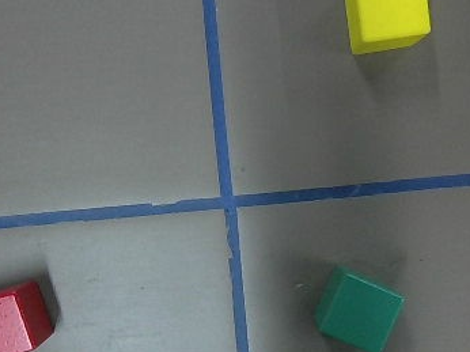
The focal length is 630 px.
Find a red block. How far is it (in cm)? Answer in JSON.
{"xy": [4, 324], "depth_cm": 47.8}
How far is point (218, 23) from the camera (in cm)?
49.9
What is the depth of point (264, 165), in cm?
51.0
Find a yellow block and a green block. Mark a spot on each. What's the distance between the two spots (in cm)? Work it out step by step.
Yellow block: pixel (385, 0), depth ≈ 44.7 cm
Green block: pixel (357, 310), depth ≈ 46.8 cm
Offset in the image plane ≈ 22.3 cm
Depth offset = 46.8 - 44.7 = 2.1 cm
Straight-line distance = √(offset in the image plane² + depth offset²) = √(22.3² + 2.1²) = 22.4 cm
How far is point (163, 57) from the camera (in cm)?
50.3
